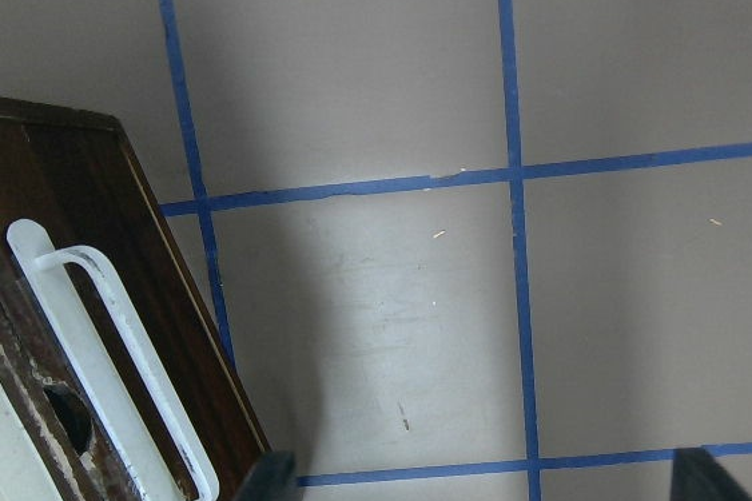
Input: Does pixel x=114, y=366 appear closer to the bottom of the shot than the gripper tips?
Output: no
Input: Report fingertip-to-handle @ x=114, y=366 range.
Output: 27.3 cm
